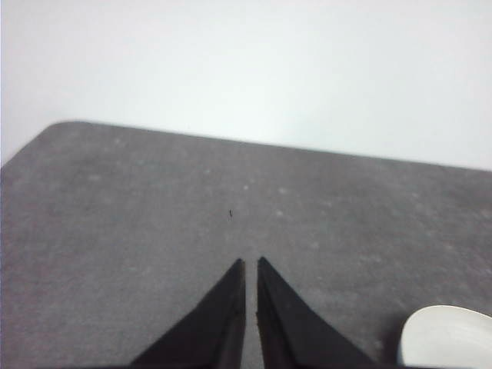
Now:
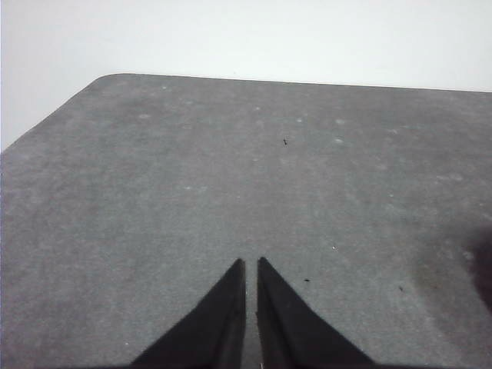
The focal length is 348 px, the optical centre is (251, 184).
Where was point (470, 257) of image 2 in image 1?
[379, 346]
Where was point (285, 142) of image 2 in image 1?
[231, 214]
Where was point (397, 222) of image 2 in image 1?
[322, 308]
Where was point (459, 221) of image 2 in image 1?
[373, 307]
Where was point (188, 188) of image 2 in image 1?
[134, 268]
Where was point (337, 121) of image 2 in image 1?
[279, 189]
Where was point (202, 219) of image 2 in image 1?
[145, 306]
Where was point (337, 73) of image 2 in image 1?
[284, 136]
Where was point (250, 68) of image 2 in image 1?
[204, 125]
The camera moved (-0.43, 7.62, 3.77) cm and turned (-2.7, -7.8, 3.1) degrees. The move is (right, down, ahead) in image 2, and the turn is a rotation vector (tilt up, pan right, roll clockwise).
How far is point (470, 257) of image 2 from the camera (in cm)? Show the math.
In image 1: (379, 346)
Lens distortion: small
With the camera's turn undone = (379, 346) rotated by (2.7, 7.8, -3.1) degrees = (441, 327)
Disparity in y = 327 - 257 = 70 px
Pixels from centre = 327 - 184 = 143 px
Depth = (focal length * move down - pixels from centre * move ahead) / disparity = (348 * 7.62 - 143 * 3.77) / 70 = (2651.76 - 539.11) / 70 = 2112.65 / 70 = 30.2 cm
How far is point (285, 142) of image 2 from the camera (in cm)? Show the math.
In image 1: (231, 214)
Lens distortion: small
With the camera's turn undone = (231, 214) rotated by (2.7, 7.8, -3.1) degrees = (280, 197)
Disparity in y = 197 - 142 = 55 px
Pixels from centre = 197 - 184 = 13 px
Depth = (focal length * move down - pixels from centre * move ahead) / disparity = (348 * 7.62 - 13 * 3.77) / 55 = (2651.76 - 49.01) / 55 = 2602.75 / 55 = 47.3 cm
